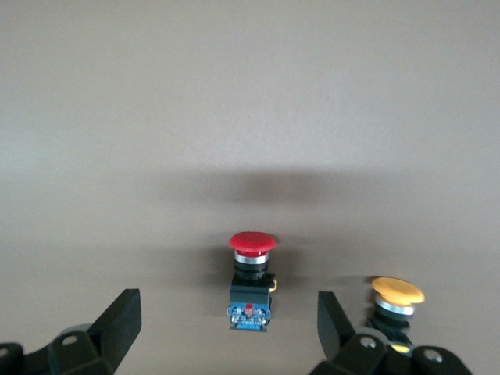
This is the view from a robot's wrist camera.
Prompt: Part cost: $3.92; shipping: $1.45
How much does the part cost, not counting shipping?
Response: The part costs $3.92.

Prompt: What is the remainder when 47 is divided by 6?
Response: The remainder is 5.

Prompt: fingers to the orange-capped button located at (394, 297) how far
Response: Roughly 15 cm.

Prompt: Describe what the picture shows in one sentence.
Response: Two push-button switches, one with a red cap and one with a yellow-orange cap, are on a plain pale surface, with black gripper fingers at the bottom edge.

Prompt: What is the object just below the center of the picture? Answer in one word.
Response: Button

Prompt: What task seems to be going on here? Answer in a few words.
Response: Picking up push buttons

